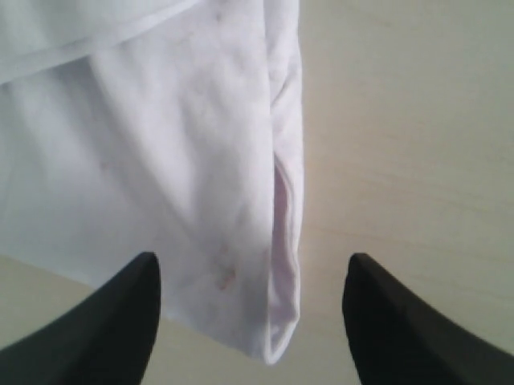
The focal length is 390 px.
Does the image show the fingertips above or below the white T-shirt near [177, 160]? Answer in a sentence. In the image, the fingertips are below the white T-shirt near [177, 160].
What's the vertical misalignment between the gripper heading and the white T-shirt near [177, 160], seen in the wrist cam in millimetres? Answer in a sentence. The end-effector-frame vertical offset from the gripper line to the white T-shirt near [177, 160] comes out to 25 mm up.
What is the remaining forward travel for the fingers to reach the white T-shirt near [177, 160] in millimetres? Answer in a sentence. The gripper's remaining advance to be level with the white T-shirt near [177, 160] is 41 mm.
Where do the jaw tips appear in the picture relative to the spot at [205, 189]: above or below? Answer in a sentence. In the picture, the jaw tips are below the spot at [205, 189].
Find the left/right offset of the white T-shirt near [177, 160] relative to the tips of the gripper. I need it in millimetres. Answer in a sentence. Measured left/right from the fingertips, the white T-shirt near [177, 160] sits 28 mm left.
